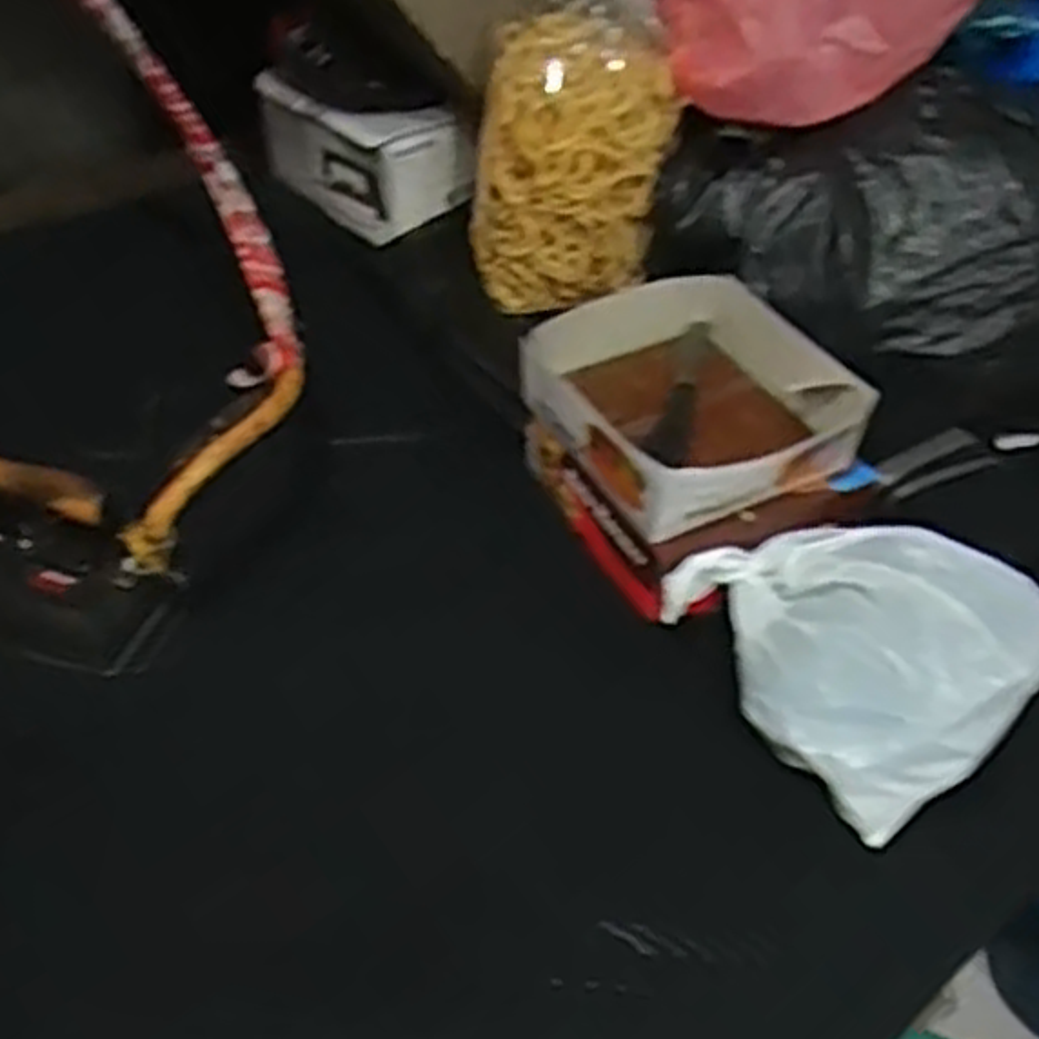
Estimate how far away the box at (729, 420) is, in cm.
97.4
